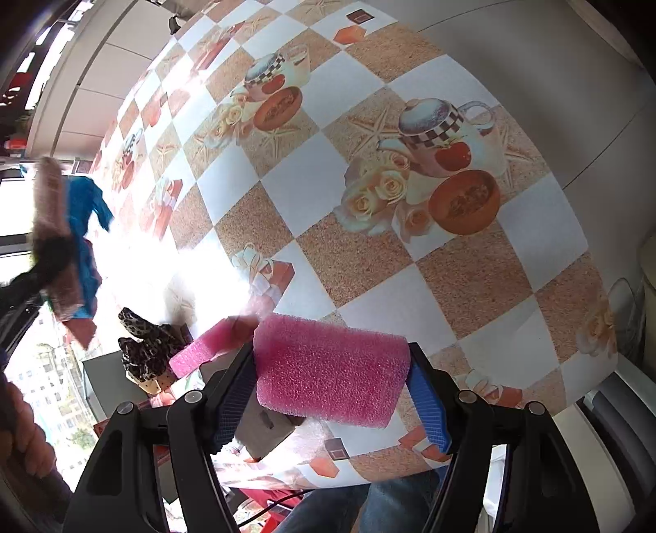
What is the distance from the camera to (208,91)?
0.21 meters

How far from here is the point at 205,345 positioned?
0.627 feet

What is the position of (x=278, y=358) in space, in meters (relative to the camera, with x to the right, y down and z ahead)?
(-0.023, 0.034, 0.106)

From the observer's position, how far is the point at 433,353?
0.17 meters

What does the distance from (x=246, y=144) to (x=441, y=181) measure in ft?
0.56

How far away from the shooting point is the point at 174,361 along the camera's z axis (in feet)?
0.68

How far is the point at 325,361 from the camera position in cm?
10.4

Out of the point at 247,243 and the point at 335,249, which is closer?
the point at 335,249

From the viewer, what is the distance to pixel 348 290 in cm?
18.4

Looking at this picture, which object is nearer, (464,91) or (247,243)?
(464,91)

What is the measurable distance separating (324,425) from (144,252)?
1.030 ft

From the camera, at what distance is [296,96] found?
17.9 centimetres

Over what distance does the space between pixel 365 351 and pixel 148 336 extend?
0.845ft

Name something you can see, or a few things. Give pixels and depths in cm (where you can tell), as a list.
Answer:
- blue cloth (83, 229)
- pink foam block (328, 371): 10.5 cm

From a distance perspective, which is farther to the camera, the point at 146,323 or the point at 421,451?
the point at 146,323

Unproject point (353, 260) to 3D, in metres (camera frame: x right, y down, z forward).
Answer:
(0.016, -0.014, 0.180)

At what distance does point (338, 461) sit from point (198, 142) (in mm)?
364

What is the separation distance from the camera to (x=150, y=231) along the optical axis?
268 mm
